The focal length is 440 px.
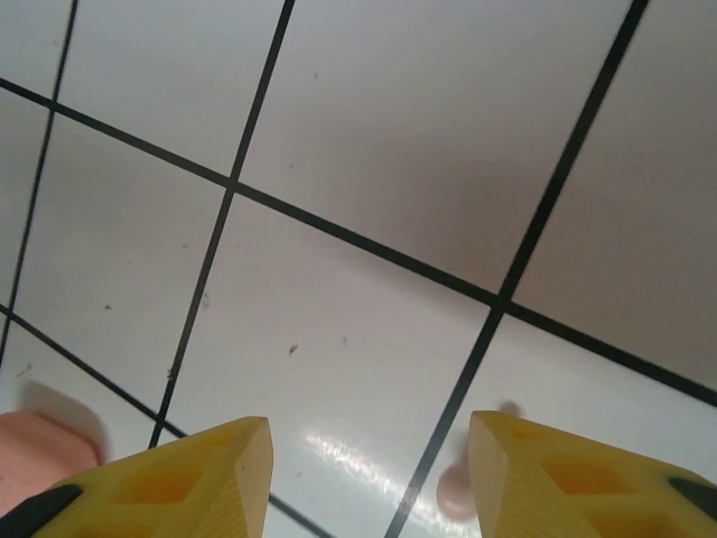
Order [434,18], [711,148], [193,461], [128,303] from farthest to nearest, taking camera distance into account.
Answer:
[128,303]
[434,18]
[711,148]
[193,461]

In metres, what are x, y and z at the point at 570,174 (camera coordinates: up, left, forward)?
(0.026, -0.057, 0.117)

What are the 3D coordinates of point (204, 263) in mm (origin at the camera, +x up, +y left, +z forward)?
(4, 57, 164)

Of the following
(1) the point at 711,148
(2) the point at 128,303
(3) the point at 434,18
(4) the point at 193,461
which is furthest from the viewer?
(2) the point at 128,303

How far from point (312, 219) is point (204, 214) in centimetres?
4.4

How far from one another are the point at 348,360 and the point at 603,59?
111 millimetres

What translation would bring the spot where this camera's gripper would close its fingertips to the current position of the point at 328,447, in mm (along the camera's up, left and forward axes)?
(-25, 12, 57)

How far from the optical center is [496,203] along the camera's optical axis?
12.4cm

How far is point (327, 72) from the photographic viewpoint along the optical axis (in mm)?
140

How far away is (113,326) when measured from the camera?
18.4 cm

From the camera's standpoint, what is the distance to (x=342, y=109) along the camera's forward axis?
5.49 inches

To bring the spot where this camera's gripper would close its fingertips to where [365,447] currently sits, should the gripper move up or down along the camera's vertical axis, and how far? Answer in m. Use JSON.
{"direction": "down", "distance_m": 0.023}

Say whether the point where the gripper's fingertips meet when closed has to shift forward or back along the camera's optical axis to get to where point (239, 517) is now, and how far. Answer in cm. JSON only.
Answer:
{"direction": "back", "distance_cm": 2.1}

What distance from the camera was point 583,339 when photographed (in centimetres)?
11.9

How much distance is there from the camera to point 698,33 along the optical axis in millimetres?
105

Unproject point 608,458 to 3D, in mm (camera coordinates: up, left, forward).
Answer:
(-29, -39, 68)

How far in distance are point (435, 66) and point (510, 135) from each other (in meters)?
0.03

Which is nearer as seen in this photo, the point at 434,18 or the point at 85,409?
the point at 434,18

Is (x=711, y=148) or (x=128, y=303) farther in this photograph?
(x=128, y=303)

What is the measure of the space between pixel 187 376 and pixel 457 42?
0.15 meters

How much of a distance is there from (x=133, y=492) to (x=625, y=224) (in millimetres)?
122

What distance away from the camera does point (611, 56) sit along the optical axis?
0.366ft

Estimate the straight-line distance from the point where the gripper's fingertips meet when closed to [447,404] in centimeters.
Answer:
4.8

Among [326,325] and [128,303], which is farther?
[128,303]

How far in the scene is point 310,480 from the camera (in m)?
0.15

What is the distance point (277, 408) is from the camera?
15.6 cm
